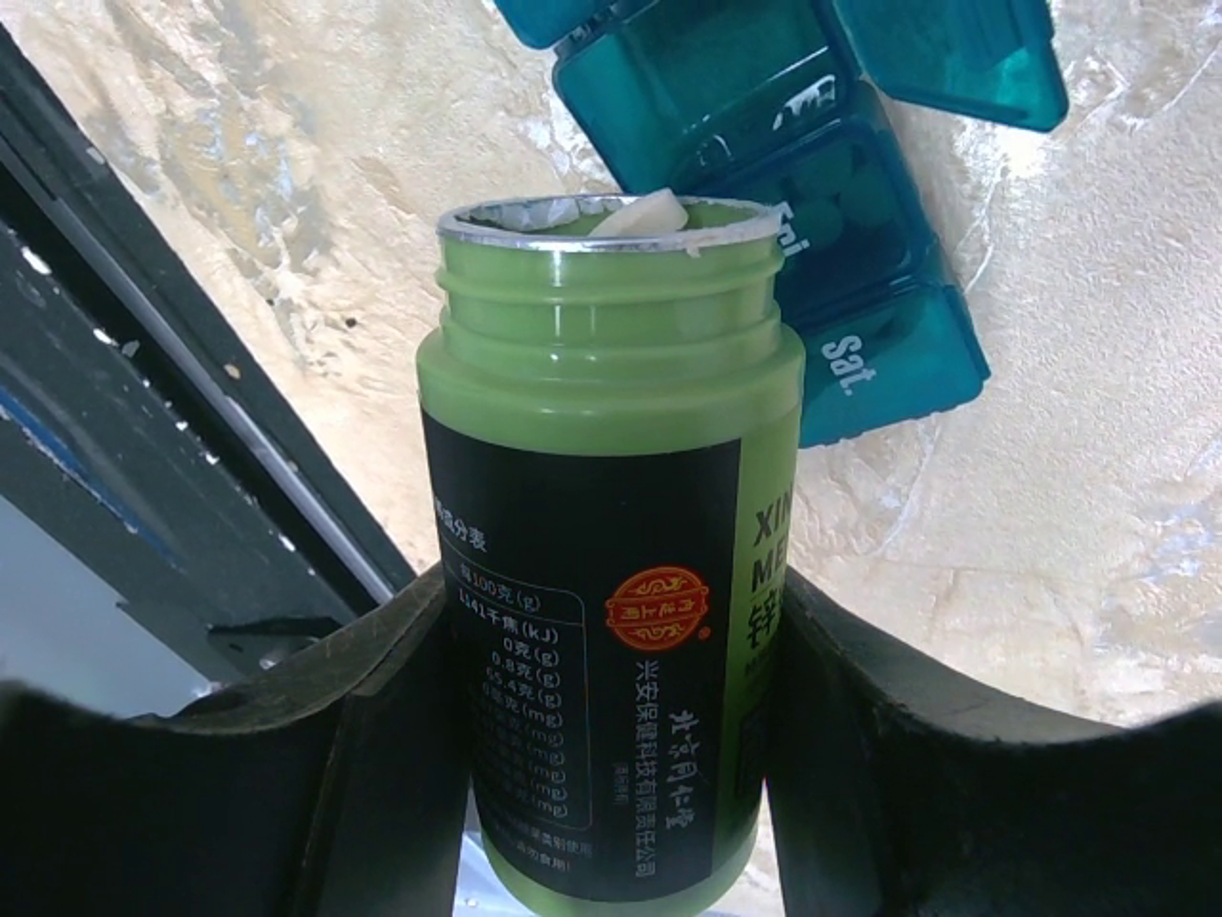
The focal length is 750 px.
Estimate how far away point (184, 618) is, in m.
0.323
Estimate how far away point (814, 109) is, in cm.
11.0
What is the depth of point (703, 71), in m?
0.114
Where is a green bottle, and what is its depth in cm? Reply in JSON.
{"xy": [613, 381], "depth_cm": 8.0}
